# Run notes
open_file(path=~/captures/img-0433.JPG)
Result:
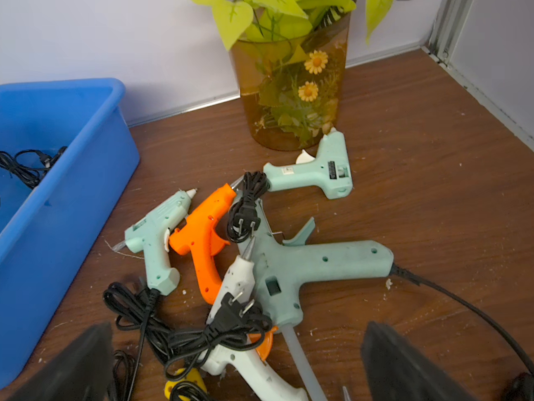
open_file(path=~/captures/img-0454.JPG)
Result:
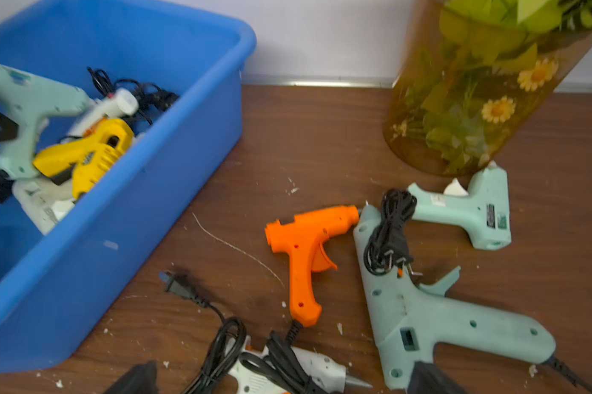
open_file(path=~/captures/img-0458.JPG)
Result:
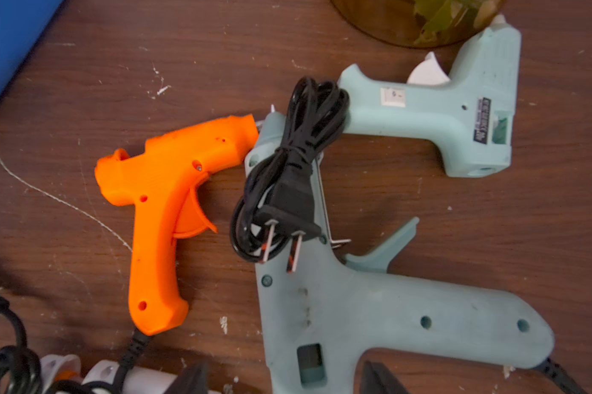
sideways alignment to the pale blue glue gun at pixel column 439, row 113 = 3.7 inches right
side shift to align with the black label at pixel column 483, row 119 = 4.8 inches right
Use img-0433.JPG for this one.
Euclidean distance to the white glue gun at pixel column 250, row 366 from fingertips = 7.2 inches
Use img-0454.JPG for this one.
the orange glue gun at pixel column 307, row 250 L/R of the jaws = right
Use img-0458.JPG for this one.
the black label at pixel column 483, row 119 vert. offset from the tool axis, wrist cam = 2.4 inches up
